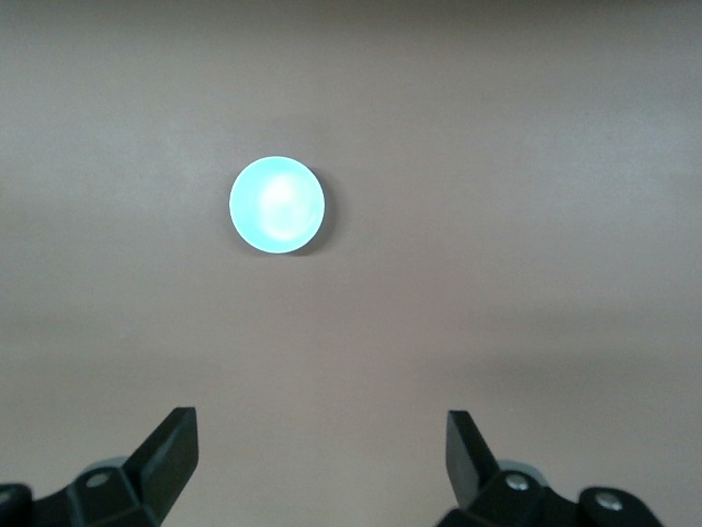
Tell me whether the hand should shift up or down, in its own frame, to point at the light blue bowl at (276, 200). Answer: up
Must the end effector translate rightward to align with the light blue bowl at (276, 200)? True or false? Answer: False
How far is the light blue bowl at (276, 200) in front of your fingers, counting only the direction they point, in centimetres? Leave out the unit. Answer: 41.3
